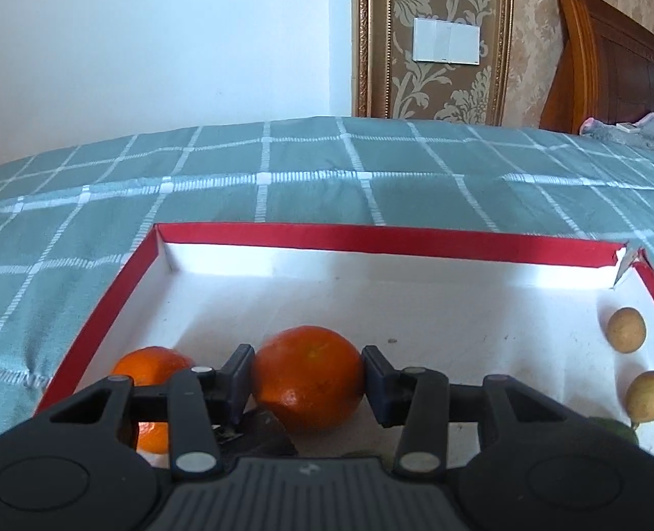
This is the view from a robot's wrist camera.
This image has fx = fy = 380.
the point at (323, 362) observed depth (inches): 5
the point at (57, 289) observed depth (inches): 8
the point at (500, 389) observed depth (inches): 3
the point at (490, 57) observed depth (inches): 27
the point at (528, 105) observed depth (inches): 34
the point at (215, 155) observed depth (inches): 15
real distance the point at (57, 289) to the point at (490, 57) (inches): 34
